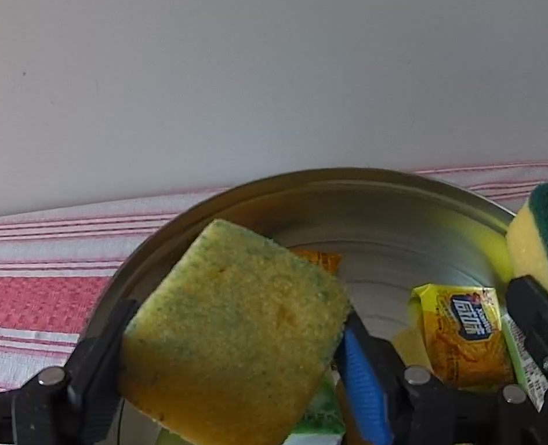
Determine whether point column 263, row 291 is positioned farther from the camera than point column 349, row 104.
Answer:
No.
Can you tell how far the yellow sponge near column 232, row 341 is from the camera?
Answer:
Approximately 9.3 cm.
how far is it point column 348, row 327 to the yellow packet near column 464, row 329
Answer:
Approximately 11.5 cm.
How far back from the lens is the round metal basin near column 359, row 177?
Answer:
Approximately 22.6 cm.
